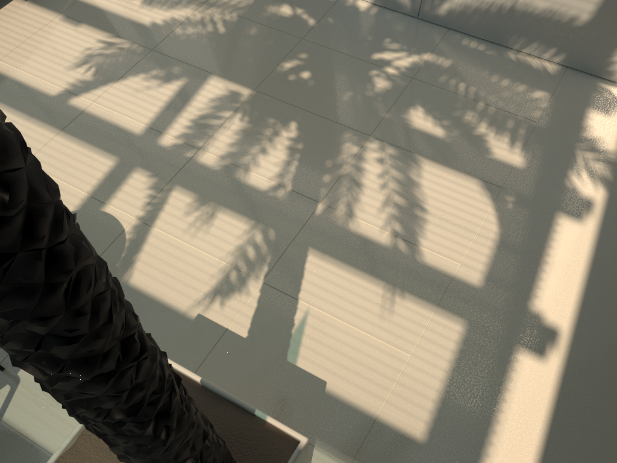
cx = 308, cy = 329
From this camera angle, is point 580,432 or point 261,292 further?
point 261,292

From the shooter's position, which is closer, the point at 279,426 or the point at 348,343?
the point at 279,426

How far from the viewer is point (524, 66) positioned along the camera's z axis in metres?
4.69

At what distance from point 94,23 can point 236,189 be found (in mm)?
2607

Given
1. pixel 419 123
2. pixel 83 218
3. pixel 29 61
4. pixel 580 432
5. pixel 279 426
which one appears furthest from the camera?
pixel 29 61

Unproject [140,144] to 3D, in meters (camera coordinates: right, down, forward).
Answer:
(-1.38, -1.51, 4.30)

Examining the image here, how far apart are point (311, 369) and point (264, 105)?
8.17ft

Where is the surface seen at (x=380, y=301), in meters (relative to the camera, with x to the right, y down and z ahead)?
(0.49, -0.19, 3.58)

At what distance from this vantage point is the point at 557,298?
3568 mm

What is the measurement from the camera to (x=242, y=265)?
3.73 m

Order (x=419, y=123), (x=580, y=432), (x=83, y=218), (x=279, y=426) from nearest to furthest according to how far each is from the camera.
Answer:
1. (x=279, y=426)
2. (x=580, y=432)
3. (x=83, y=218)
4. (x=419, y=123)

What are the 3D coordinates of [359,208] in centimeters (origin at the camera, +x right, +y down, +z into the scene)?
(38, -91, 395)

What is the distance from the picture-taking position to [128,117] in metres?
4.45

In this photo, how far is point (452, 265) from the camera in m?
3.70

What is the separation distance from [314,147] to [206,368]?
2063mm

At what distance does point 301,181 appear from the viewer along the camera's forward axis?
4.09 metres

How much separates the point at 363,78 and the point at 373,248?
185 cm

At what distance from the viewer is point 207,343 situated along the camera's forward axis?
3442 mm

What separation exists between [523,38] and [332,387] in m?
3.73

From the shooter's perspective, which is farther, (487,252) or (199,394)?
(487,252)

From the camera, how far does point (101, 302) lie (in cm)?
99

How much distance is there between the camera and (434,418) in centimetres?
319

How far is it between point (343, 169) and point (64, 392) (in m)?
3.42
